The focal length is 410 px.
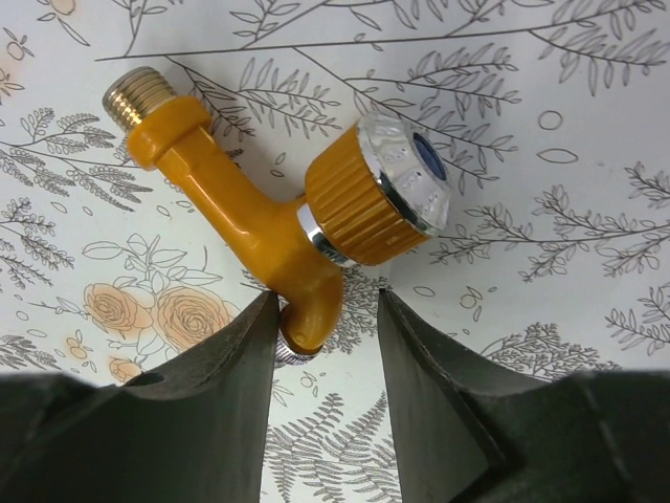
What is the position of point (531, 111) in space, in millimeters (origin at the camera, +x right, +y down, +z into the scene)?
(58, -41, 119)

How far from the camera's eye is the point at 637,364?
0.151m

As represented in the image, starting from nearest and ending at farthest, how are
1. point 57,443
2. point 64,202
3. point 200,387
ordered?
1. point 57,443
2. point 200,387
3. point 64,202

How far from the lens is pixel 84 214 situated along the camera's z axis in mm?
167

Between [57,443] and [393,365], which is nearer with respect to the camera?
[57,443]

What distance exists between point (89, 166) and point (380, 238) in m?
0.119

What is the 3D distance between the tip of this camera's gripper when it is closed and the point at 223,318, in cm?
5.5

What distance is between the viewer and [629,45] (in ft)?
0.354

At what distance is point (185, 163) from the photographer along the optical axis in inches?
4.70

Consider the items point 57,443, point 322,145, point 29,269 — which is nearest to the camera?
point 57,443

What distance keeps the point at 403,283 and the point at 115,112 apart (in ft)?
0.360

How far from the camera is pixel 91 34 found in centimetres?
13.3

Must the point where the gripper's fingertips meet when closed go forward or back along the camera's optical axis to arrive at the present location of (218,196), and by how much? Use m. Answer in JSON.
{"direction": "back", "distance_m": 0.027}

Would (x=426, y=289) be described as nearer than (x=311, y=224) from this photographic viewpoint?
No

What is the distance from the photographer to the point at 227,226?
124 millimetres

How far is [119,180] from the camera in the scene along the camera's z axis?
0.156 m

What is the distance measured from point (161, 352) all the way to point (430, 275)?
13.3 centimetres

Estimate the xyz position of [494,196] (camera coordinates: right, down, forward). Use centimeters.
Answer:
(5.2, -1.8, 13.3)

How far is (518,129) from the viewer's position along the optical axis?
122mm

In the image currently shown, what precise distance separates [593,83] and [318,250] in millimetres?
90

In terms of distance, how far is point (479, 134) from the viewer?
0.125 m

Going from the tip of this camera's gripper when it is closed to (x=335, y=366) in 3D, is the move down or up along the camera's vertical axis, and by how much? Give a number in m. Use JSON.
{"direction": "down", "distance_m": 0.032}

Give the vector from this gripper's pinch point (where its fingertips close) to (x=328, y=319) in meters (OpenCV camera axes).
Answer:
(0.000, 0.004, -0.015)

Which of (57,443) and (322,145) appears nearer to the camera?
(57,443)

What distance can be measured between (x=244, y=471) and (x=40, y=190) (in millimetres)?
146

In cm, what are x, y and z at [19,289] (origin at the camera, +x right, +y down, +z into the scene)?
(-15.0, 1.8, 19.4)

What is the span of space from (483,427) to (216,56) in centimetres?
12.7
